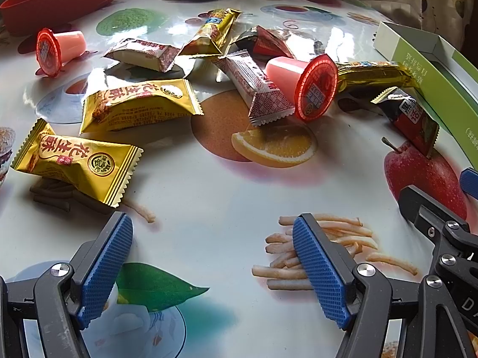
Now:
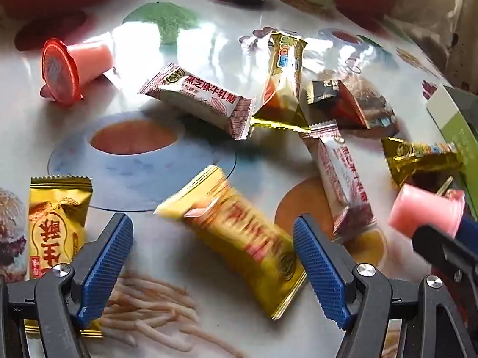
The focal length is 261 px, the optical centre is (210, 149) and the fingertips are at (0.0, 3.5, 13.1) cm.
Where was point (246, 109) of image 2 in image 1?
[174, 54]
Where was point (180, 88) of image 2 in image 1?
[127, 47]
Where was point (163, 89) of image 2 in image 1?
[116, 50]
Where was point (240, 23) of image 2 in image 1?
[192, 13]
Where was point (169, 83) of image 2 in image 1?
[120, 46]
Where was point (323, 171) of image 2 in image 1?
[234, 79]
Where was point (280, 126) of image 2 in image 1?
[196, 56]
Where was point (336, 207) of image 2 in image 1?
[248, 100]
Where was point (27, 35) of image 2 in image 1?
[27, 44]
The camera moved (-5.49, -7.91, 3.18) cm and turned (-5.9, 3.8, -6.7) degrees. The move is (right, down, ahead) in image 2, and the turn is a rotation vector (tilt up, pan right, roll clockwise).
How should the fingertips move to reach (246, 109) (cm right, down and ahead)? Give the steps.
In image 1: (174, 54)
Lens distortion: too large to triangulate
Depth by eye ≈ 15.9 cm
Right of the camera = (x − centre x) × depth / focal length = (246 − 210) × 15.9 / 261 = 2.2 cm
Down from the camera = (y − centre y) × depth / focal length = (109 − 149) × 15.9 / 261 = -2.4 cm
Offset = (right, down, depth) − fingertips = (2.2, -2.4, 15.9) − (0.0, 3.5, 13.1) = (2.2, -5.9, 2.8) cm
Between the fingers? no
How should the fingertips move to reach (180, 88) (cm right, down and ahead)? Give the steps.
In image 1: (127, 47)
Lens distortion: too large to triangulate
Depth by eye ≈ 15.6 cm
Right of the camera = (x − centre x) × depth / focal length = (180 − 210) × 15.6 / 261 = -1.8 cm
Down from the camera = (y − centre y) × depth / focal length = (88 − 149) × 15.6 / 261 = -3.6 cm
Offset = (right, down, depth) − fingertips = (-1.8, -3.6, 15.6) − (0.0, 3.5, 13.1) = (-1.8, -7.1, 2.5) cm
Between the fingers? no
